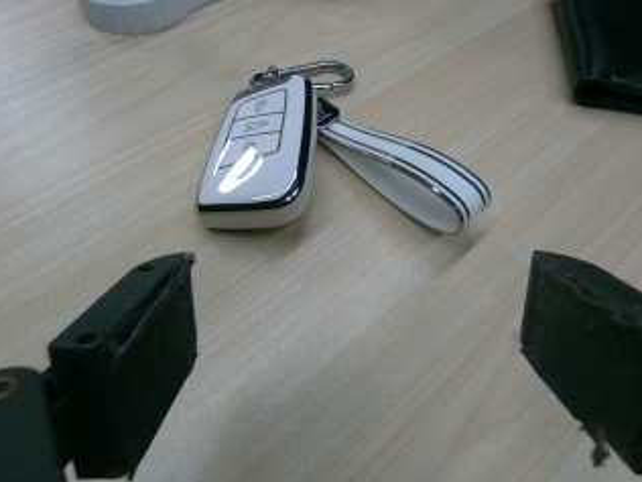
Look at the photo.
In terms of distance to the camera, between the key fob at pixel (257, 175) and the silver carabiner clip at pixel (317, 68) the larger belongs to the silver carabiner clip.
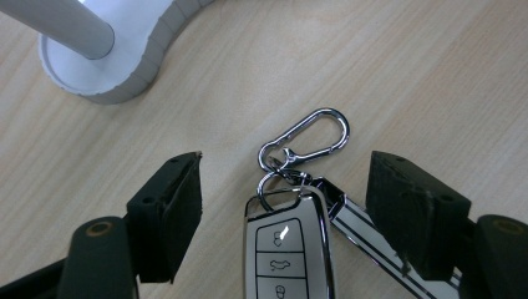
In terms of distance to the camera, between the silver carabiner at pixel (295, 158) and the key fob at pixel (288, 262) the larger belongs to the silver carabiner.
